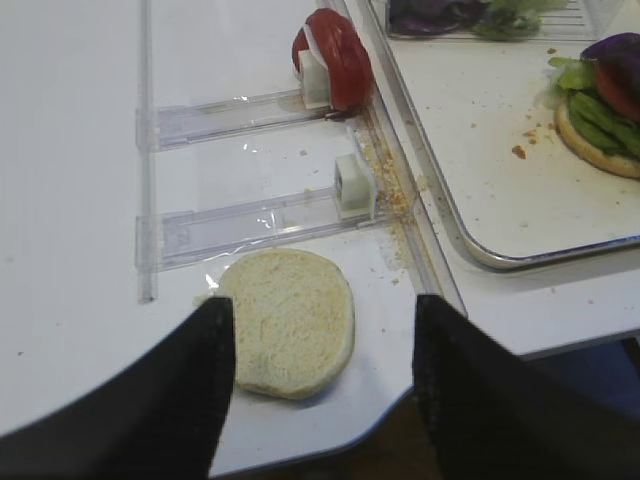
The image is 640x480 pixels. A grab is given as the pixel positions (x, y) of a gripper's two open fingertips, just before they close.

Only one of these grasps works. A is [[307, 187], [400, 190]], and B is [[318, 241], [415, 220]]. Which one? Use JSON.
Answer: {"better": "A", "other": "slips"}

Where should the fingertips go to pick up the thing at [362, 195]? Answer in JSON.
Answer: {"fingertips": [[323, 203], [386, 191]]}

